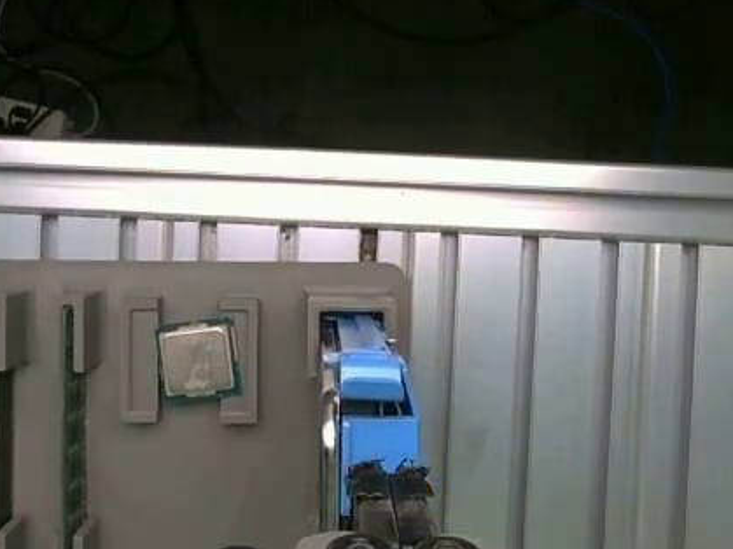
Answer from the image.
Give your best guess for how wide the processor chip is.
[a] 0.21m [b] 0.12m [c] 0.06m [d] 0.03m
d
